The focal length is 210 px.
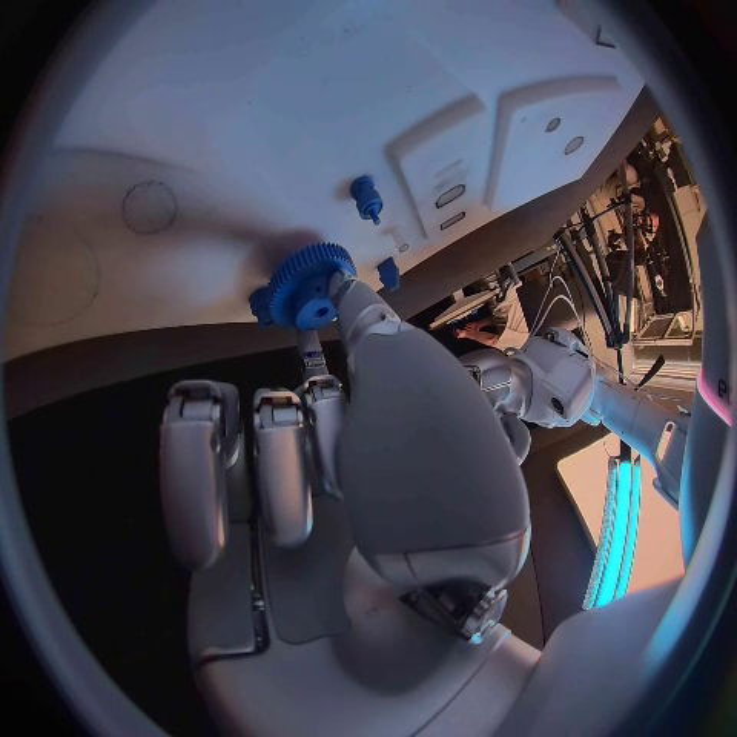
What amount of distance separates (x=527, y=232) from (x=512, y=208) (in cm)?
18.0

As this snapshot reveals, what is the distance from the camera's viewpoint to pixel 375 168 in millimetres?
88

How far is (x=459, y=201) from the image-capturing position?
13.2 centimetres

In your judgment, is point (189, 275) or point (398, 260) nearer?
point (189, 275)

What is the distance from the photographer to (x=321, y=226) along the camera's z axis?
11.5 cm

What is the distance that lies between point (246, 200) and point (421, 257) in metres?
0.200

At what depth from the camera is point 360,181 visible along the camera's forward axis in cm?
9.2

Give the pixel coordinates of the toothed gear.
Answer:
[301,284]

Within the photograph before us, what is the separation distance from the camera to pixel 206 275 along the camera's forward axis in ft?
0.321

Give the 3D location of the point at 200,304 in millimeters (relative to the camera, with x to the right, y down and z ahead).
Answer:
(-113, -35, 116)

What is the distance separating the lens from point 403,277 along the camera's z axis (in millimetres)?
273

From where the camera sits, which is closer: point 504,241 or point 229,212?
point 229,212

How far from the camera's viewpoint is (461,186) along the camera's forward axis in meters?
0.114

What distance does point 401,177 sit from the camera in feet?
0.320

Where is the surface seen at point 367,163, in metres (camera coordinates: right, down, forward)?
(0.003, -0.081, 0.083)

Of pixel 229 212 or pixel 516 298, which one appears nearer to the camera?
pixel 229 212

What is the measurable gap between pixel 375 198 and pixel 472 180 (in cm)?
8.0

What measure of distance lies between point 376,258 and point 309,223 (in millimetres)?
92
